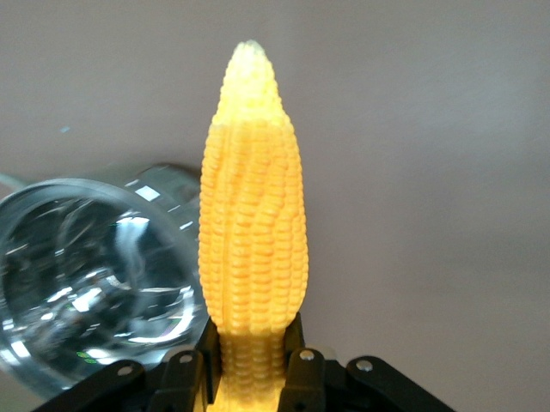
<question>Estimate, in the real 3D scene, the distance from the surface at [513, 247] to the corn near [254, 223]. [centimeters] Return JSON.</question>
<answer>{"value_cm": 36.4}</answer>
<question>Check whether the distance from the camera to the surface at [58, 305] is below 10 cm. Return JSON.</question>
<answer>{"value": false}</answer>
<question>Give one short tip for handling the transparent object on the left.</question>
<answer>Grip it gently and avoid knocking it, as it may be breakable.</answer>
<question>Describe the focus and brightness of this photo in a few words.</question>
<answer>Slightly soft, with some bright highlights.</answer>
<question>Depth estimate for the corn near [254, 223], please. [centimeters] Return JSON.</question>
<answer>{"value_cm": 13.1}</answer>
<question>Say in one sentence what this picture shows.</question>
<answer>A black gripper is at the base of a yellow ear of corn, with a clear, shiny container to the left against a plain grey surface.</answer>
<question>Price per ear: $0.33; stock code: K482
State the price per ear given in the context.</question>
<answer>$0.33 per ear</answer>
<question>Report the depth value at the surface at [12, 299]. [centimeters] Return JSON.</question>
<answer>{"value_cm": 33.2}</answer>
